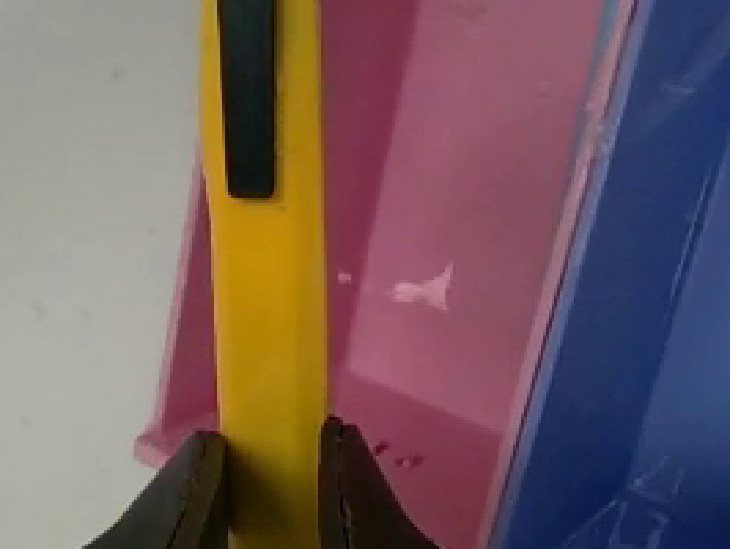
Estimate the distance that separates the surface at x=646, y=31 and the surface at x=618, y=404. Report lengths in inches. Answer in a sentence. The surface at x=646, y=31 and the surface at x=618, y=404 sit about 3.2 in from each other.
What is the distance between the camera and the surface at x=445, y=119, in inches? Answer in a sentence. Relative to the camera, the surface at x=445, y=119 sits at a depth of 9.8 in.
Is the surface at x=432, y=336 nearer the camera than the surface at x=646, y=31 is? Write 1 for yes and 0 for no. 0
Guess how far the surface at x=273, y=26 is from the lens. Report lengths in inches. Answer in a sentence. In this image, the depth of the surface at x=273, y=26 is roughly 4.8 in.
